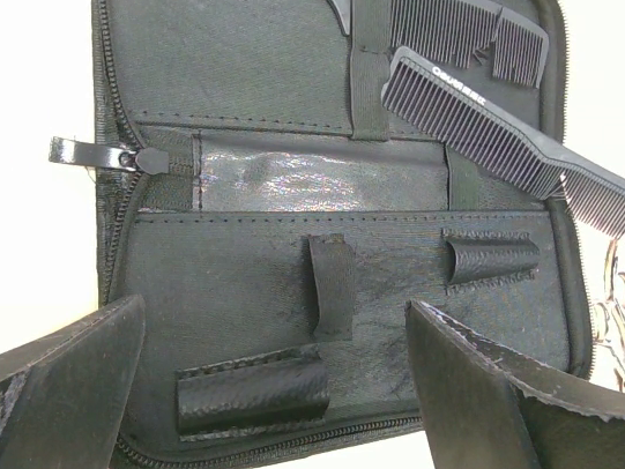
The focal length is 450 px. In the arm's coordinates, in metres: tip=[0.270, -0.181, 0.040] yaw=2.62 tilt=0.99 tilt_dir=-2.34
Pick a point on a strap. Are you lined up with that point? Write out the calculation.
Strap: at (371, 124)
Going straight down, the gripper lands at: (255, 311)
Error right in the image ≈ 0.049 m
Error up in the image ≈ 0.078 m
Image right, in the arm's axes = (cos(yaw), sin(yaw)) = (cos(2.62), sin(2.62)) = (-0.867, 0.498)
Image up, in the arm's axes = (-sin(yaw), cos(yaw)) = (-0.498, -0.867)
Move = error right * image right + error up * image up = 0.049 * (-0.867, 0.498) + 0.078 * (-0.498, -0.867) = (-0.081, -0.043) m
Goal = tip + move = (0.270, -0.181) + (-0.081, -0.043) = (0.189, -0.224) m
Distance to move = sqrt((-0.081)^2 + (-0.043)^2) = 0.092 m
Lined up (within 0.02 m)? 0.092 >= 0.02, so no
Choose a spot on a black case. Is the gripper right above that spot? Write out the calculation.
Black case: at (275, 254)
Going straight down, the gripper lands at: (255, 311)
Error right in the image ≈ 0.006 m
Error up in the image ≈ 0.021 m
Image right, in the arm's axes = (cos(yaw), sin(yaw)) = (cos(2.62), sin(2.62)) = (-0.867, 0.498)
Image up, in the arm's axes = (-sin(yaw), cos(yaw)) = (-0.498, -0.867)
Move = error right * image right + error up * image up = 0.006 * (-0.867, 0.498) + 0.021 * (-0.498, -0.867) = (-0.016, -0.015) m
Goal = tip + move = (0.270, -0.181) + (-0.016, -0.015) = (0.254, -0.196) m
Distance to move = sqrt((-0.016)^2 + (-0.015)^2) = 0.022 m
Lined up (within 0.02 m)? 0.022 >= 0.02, so no
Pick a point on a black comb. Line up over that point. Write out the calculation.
Black comb: at (426, 97)
Going straight down, the gripper lands at: (255, 311)
Error right in the image ≈ 0.077 m
Error up in the image ≈ 0.094 m
Image right, in the arm's axes = (cos(yaw), sin(yaw)) = (cos(2.62), sin(2.62)) = (-0.867, 0.498)
Image up, in the arm's axes = (-sin(yaw), cos(yaw)) = (-0.498, -0.867)
Move = error right * image right + error up * image up = 0.077 * (-0.867, 0.498) + 0.094 * (-0.498, -0.867) = (-0.114, -0.043) m
Goal = tip + move = (0.270, -0.181) + (-0.114, -0.043) = (0.156, -0.224) m
Distance to move = sqrt((-0.114)^2 + (-0.043)^2) = 0.122 m
Lined up to begin with (within 0.02 m)? 0.122 >= 0.02, so no
